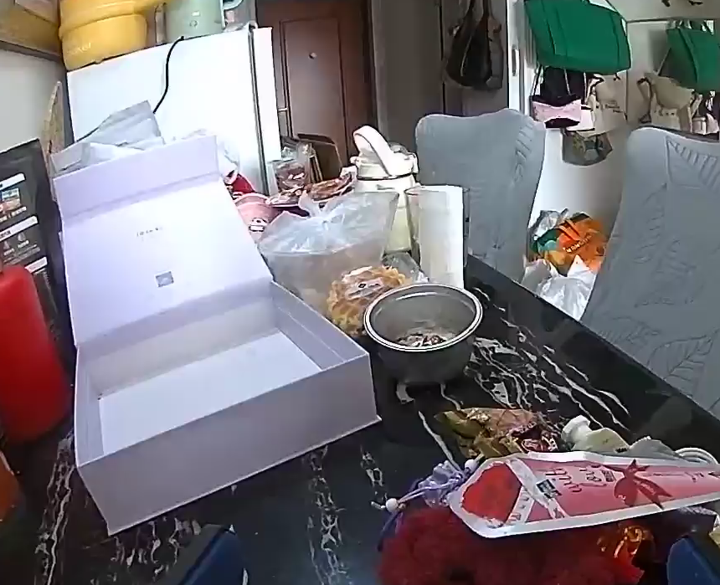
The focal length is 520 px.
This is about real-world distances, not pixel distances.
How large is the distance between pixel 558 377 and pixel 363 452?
18.0 centimetres

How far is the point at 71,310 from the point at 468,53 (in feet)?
7.349

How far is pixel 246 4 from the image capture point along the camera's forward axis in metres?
3.498

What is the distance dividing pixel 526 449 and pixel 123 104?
1.181m

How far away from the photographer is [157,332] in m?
0.499

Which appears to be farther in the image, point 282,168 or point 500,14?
point 500,14

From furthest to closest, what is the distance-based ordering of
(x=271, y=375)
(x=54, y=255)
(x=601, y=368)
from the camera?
(x=54, y=255), (x=271, y=375), (x=601, y=368)

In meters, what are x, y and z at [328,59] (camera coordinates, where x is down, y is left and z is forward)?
(-1.883, 0.312, 3.848)

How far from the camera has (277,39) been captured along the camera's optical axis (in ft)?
12.146

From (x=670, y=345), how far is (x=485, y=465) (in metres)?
0.491

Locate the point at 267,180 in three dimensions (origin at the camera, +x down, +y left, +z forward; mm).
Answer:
(-280, 233, 1247)

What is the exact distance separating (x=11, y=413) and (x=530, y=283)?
1919 millimetres

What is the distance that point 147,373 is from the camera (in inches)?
19.71

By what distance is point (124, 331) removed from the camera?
48.2cm

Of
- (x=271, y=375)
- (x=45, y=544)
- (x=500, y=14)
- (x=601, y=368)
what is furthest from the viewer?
(x=500, y=14)

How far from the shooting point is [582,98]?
1908 millimetres

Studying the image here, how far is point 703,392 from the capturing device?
528 mm

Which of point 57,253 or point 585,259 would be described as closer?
point 57,253

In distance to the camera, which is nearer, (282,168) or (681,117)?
(282,168)

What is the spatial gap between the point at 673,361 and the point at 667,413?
0.297 meters

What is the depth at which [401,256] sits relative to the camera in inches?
22.20

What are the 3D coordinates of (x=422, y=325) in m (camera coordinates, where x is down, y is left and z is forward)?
(0.030, -0.057, 0.470)

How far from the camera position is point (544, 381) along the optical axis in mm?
407
